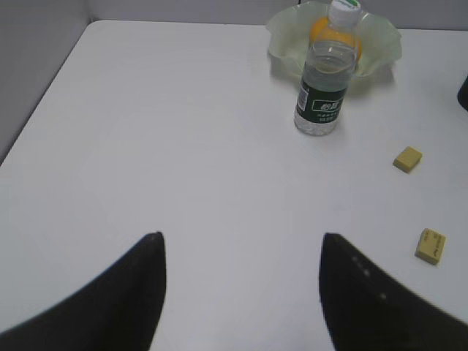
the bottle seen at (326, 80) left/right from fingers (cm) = 10.6 to the right
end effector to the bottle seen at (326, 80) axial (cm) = 33.6
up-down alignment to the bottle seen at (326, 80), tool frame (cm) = 0.9 up
